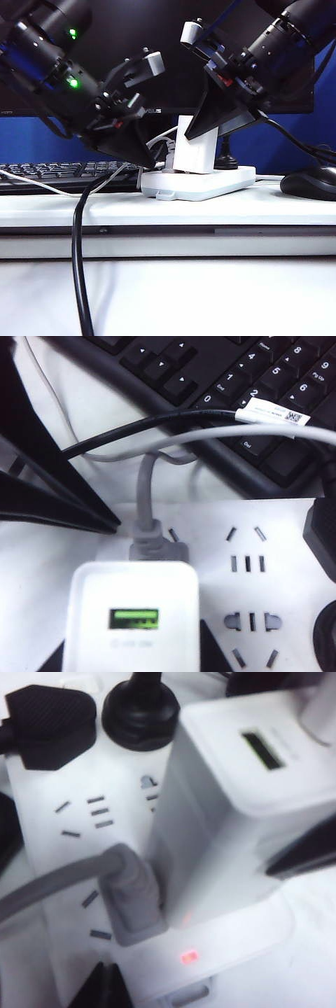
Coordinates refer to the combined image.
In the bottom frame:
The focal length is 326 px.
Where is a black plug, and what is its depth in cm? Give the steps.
Location: (50, 724)
Endpoints: (27, 768), (35, 684)
Apparent size = √((35 − 27)² + (768 − 684)²) = 84 px
Real size ≈ 3.6 cm
Distance = focal length × real size ÷ apparent size = 326 × 3.6 ÷ 84 = 14.0 cm
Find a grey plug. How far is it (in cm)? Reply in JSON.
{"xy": [129, 897], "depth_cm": 9.4}
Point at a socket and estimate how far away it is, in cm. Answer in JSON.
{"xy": [99, 812], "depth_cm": 14.0}
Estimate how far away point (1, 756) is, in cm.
19.0
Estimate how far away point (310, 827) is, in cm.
7.0
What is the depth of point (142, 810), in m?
0.142
